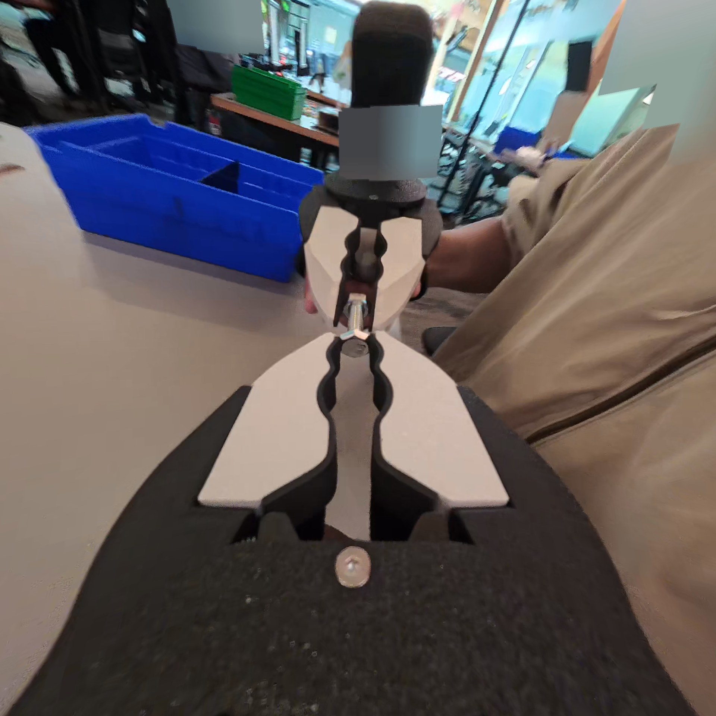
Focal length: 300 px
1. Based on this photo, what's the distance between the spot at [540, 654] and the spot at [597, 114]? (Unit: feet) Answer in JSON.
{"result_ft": 17.9}
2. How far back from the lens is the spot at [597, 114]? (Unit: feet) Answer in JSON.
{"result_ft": 11.9}
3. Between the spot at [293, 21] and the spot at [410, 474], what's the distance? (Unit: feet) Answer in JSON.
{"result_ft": 17.5}
